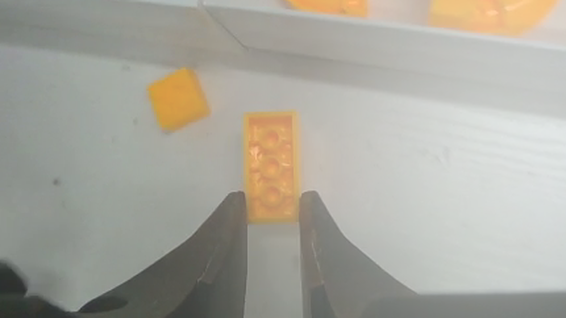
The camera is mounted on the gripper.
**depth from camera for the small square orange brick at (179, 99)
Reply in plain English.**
By my estimate, the small square orange brick at (179, 99) is 172 millimeters from the camera.

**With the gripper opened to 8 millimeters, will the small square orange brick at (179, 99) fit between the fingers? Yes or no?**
No.

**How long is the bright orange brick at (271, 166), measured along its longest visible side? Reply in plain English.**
From one end to the other, the bright orange brick at (271, 166) is roughly 33 millimeters.

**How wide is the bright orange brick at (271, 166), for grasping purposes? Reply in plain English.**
Measured across, the bright orange brick at (271, 166) comes to 16 millimeters.

